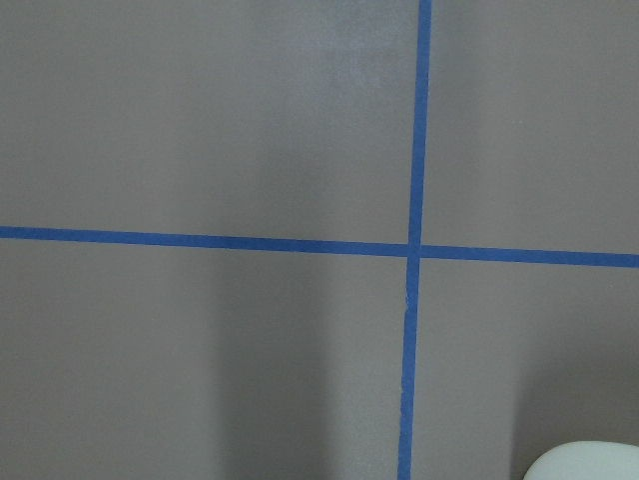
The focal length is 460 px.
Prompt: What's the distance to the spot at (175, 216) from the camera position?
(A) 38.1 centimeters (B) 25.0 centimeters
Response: A

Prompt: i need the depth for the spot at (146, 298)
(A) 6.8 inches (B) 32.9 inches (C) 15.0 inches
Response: C

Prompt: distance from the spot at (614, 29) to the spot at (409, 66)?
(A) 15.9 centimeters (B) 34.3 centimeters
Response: A

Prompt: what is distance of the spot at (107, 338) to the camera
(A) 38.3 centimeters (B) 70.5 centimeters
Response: A

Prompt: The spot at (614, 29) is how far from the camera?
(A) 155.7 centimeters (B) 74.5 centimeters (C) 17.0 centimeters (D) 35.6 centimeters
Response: D

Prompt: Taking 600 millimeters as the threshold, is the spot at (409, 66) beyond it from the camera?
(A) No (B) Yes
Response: A

